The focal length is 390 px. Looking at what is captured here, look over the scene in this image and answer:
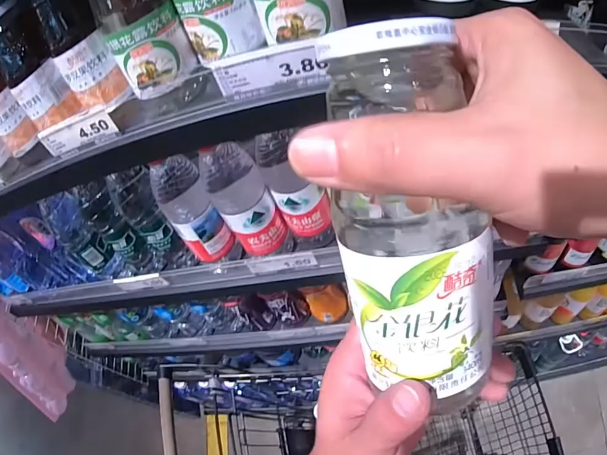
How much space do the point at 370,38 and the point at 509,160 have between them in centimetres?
5.3

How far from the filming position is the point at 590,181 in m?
0.084

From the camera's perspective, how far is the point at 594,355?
1.056 metres

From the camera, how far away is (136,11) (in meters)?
0.235

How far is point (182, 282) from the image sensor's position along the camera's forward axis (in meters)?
0.557

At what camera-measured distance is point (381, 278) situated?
0.132m

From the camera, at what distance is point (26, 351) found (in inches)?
27.59

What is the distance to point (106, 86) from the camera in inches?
11.22

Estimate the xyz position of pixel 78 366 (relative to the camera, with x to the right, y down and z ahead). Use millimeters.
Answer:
(-621, 352, 869)

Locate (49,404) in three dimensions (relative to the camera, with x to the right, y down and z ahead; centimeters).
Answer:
(-66.9, 42.2, 75.2)

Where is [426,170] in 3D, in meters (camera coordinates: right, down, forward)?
(0.032, -0.015, 0.097)

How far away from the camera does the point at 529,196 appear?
0.092 metres

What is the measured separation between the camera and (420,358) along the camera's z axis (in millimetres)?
138
